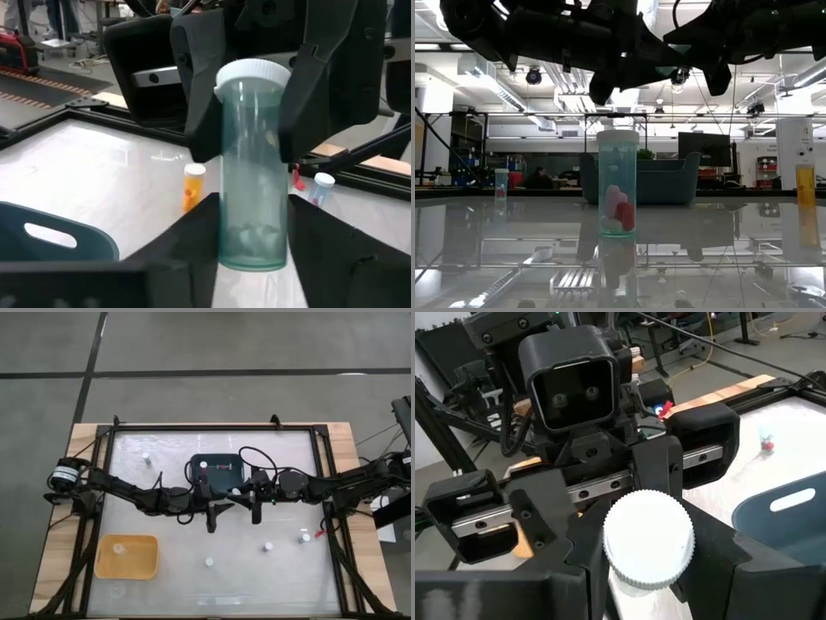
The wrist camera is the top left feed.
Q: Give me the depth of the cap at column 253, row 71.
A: roughly 8.9 cm
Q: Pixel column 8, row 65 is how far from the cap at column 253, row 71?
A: roughly 378.1 cm
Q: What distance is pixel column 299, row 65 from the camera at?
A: roughly 9.1 cm
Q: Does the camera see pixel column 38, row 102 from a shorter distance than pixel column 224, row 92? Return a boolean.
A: false
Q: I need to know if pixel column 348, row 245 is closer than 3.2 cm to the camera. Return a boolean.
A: false
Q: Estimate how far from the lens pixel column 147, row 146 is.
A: roughly 50.1 cm
